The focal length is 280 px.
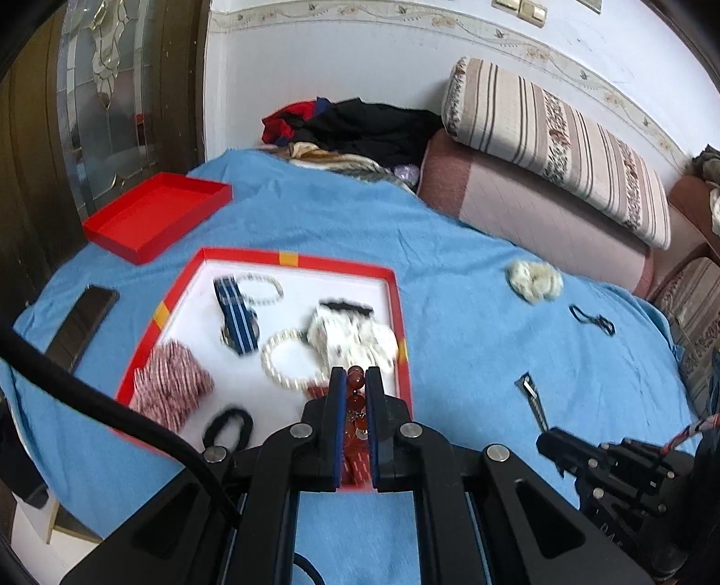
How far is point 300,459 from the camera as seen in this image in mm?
67

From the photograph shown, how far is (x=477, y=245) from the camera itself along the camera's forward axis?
513 millimetres

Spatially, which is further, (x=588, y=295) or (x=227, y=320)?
(x=588, y=295)

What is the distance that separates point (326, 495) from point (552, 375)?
0.32 m

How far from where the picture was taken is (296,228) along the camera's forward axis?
16.30 inches

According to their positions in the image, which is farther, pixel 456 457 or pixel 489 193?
pixel 489 193

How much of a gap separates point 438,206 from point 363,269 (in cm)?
35.5

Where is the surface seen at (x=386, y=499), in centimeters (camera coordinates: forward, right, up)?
(18.2, 2.2, -16.7)

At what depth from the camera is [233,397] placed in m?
0.22

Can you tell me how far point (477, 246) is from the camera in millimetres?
510

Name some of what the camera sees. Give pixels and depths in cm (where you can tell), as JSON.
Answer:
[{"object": "red-rimmed white tray", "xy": [295, 261], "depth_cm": 34.8}, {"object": "blue striped strap", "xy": [236, 317], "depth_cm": 23.6}, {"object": "red box lid", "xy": [158, 217], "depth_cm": 40.5}, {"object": "black hair tie", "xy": [227, 426]}, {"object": "black phone", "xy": [83, 321]}, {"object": "pearl bracelet", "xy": [286, 362]}]

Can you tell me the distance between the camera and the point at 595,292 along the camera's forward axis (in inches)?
19.89

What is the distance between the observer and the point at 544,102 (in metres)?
0.46

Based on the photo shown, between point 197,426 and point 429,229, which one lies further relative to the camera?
point 429,229

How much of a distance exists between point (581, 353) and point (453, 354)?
257 mm

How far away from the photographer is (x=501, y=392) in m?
0.28

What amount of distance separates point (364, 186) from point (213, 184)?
12.08 inches

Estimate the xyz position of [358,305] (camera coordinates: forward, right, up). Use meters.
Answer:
(0.299, -0.001, -0.014)
